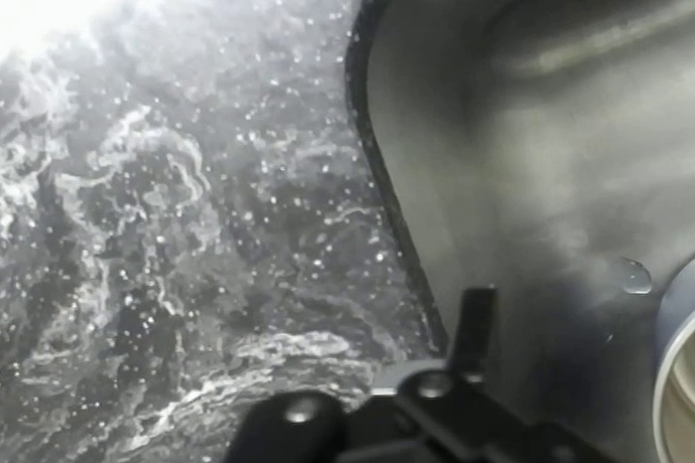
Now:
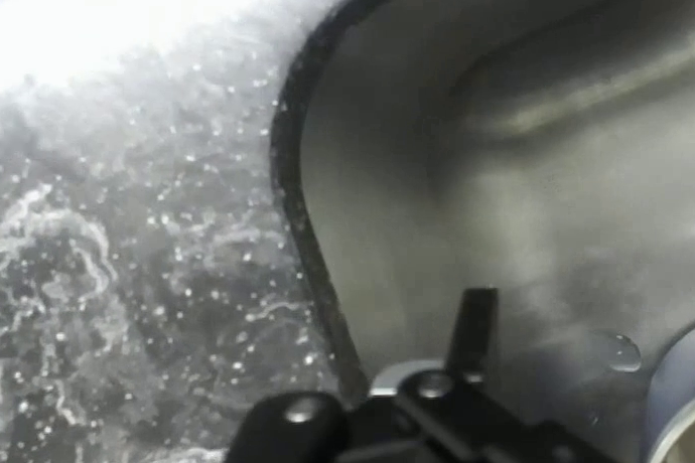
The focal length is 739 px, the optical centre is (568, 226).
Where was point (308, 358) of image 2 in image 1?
[379, 256]
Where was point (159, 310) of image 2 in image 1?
[248, 215]
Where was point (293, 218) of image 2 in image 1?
[364, 136]
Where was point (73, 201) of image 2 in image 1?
[169, 121]
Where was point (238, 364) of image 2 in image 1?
[318, 261]
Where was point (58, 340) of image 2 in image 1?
[159, 242]
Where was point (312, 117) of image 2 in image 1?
[377, 48]
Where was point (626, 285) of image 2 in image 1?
[639, 215]
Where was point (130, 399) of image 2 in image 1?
[223, 292]
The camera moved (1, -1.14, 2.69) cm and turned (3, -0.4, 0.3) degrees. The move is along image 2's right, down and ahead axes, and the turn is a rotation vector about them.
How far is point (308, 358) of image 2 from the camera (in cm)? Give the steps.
Match in image 1: (379, 256)
Lens distortion: small
With the camera's turn undone = (379, 256) rotated by (-3, 0.4, -0.3) degrees = (384, 296)
Parallax in x = 384 - 308 = 76 px
Pixels from centre = 384 - 568 = -184 px
Depth = (focal length × move right - pixels from centre × move ahead) / parallax = (739 × 1 - (-184) × 2.69) / 76 = (739 - (-494.96)) / 76 = 1233.96 / 76 = 16.2 cm
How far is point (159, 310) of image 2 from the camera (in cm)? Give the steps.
Match in image 1: (248, 215)
Lens distortion: small
With the camera's turn undone = (248, 215) rotated by (-3, 0.4, -0.3) degrees = (254, 255)
Parallax in x = 254 - 159 = 95 px
Pixels from centre = 254 - 568 = -314 px
Depth = (focal length × move right - pixels from centre × move ahead) / parallax = (739 × 1 - (-314) × 2.69) / 95 = (739 - (-844.66)) / 95 = 1583.66 / 95 = 16.7 cm
